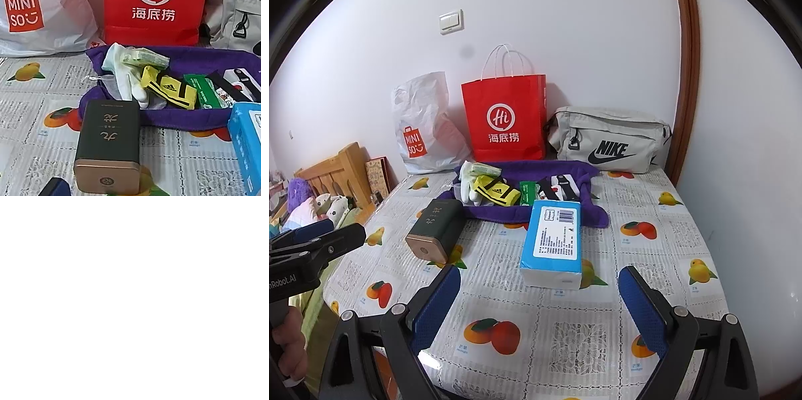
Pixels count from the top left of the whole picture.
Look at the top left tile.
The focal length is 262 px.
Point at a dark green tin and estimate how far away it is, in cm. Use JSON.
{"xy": [109, 141], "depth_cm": 31.6}
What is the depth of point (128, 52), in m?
0.455
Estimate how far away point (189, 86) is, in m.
0.483
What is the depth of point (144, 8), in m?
0.551
